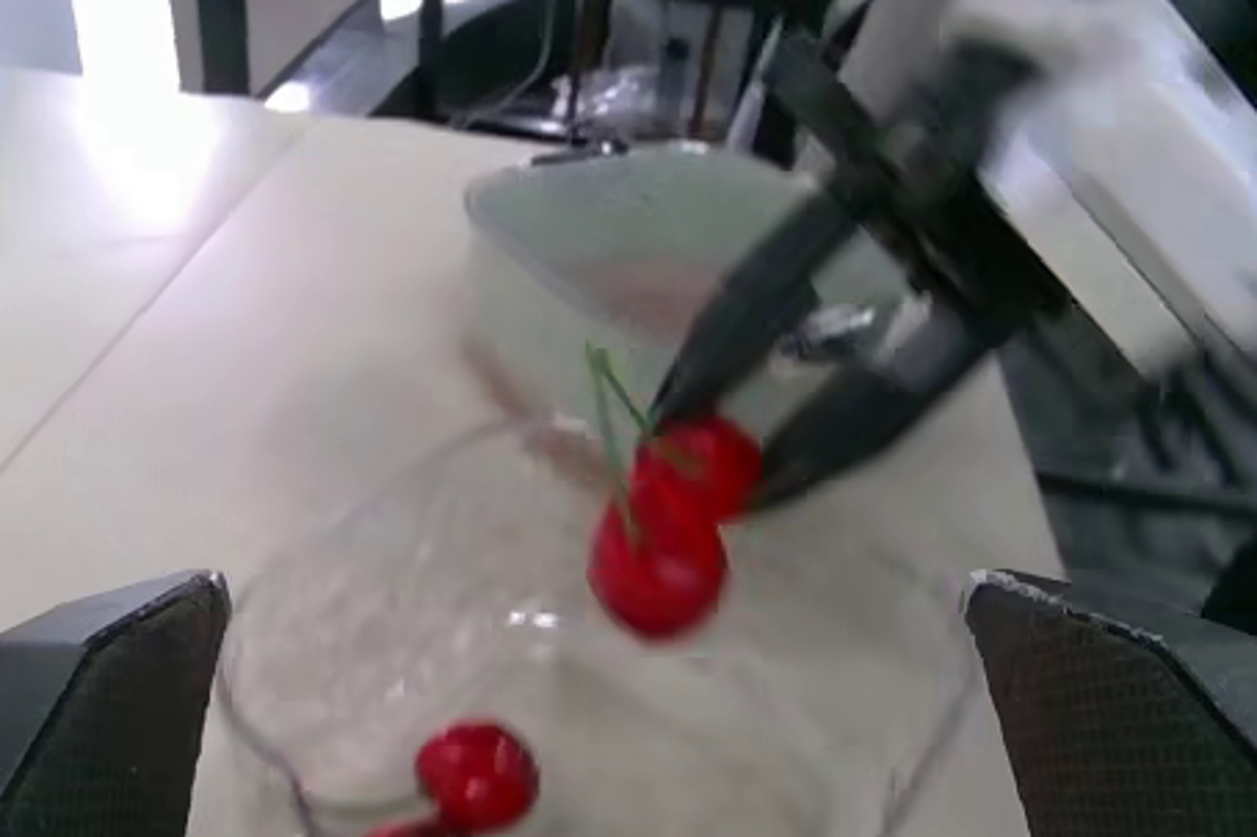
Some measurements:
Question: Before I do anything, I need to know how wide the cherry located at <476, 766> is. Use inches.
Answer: 1.1 inches

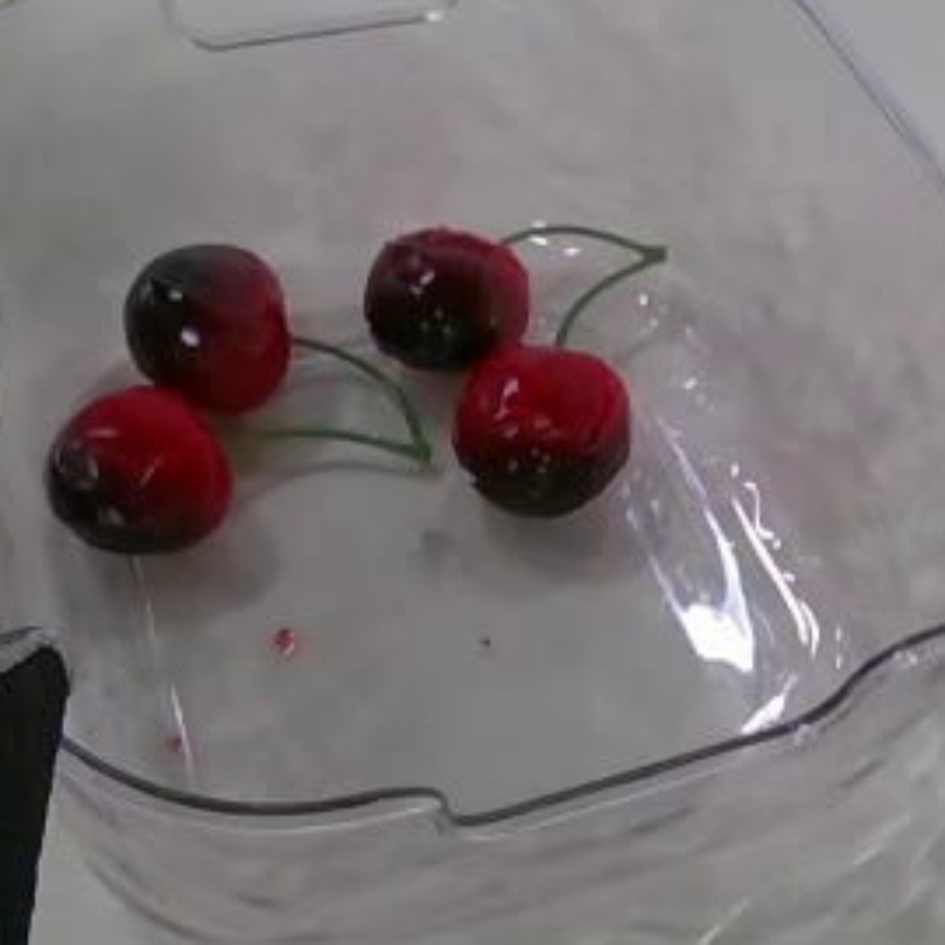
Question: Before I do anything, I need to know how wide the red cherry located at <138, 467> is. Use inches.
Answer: 1.2 inches

